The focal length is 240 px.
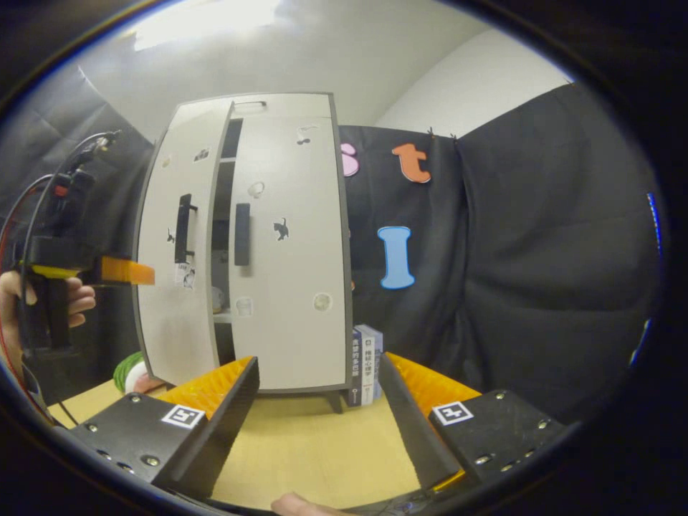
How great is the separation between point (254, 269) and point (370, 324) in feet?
2.322

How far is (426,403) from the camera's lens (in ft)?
0.269

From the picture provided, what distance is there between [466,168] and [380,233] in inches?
28.44

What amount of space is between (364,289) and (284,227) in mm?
627

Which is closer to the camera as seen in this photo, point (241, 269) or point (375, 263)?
point (241, 269)

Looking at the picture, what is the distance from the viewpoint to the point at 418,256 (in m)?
1.082

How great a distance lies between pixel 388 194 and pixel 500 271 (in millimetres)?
704

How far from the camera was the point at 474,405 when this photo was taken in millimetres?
66

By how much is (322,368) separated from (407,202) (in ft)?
3.098

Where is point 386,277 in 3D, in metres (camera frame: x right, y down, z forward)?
(0.198, 0.102, 1.043)

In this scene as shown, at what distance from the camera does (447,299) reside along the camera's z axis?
1.100m

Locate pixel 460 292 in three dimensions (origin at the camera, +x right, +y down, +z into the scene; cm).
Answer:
(63.9, 20.2, 112.5)

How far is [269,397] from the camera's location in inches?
21.70

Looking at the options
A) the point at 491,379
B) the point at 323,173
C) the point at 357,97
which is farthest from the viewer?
the point at 357,97

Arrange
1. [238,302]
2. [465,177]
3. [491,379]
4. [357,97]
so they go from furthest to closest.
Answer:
1. [357,97]
2. [465,177]
3. [491,379]
4. [238,302]

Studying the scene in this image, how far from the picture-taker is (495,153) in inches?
35.18

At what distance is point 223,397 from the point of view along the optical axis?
0.263ft

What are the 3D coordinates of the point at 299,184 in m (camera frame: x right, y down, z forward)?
(-0.099, -0.196, 0.506)

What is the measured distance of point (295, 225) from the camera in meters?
0.492

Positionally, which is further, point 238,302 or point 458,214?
point 458,214

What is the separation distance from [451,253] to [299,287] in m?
0.898

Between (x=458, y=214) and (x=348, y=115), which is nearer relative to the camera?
(x=458, y=214)

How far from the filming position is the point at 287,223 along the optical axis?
49.0 cm
